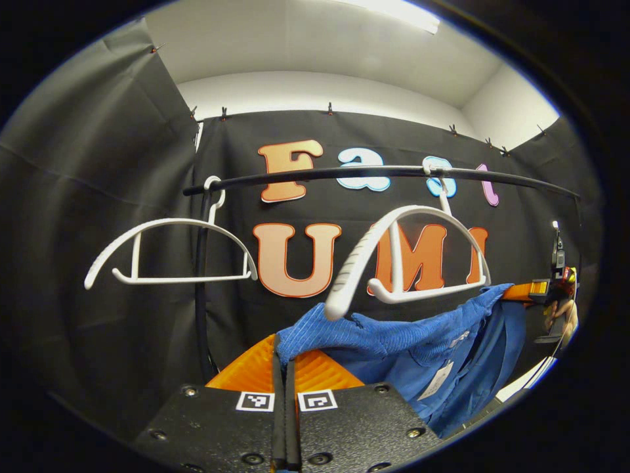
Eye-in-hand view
Prompt: How far would I have to move to get from point (x=268, y=126) to point (x=367, y=115) in a straight line, in millimetres? A rough figure will do. Use a full sentence.
Response: The direct distance between point (x=268, y=126) and point (x=367, y=115) works out to 519 mm.

Prompt: How far would I have to move to get from point (x=419, y=238) to point (x=321, y=355) in a straight line, in millimetres? A rough figure will do. Use a full sentence.
Response: The direct distance between point (x=419, y=238) and point (x=321, y=355) works out to 829 mm.

Prompt: How far would I have to move to get from point (x=363, y=169) to point (x=230, y=243) in a straight line, in millimetres? A rough figure will do. Use a full sentence.
Response: The direct distance between point (x=363, y=169) and point (x=230, y=243) works out to 694 mm.

Prompt: If I'm looking through this camera, how far away is point (x=230, y=243), in millimetres? A rough figure will do. Use a full sentence.
Response: Looking through the camera, point (x=230, y=243) is about 809 mm away.

Prompt: For point (x=321, y=355) and point (x=268, y=126), whose distance to the camera is larger? Use a full sentence.
Response: From the camera's viewpoint, the farther of point (x=321, y=355) and point (x=268, y=126) is point (x=268, y=126).

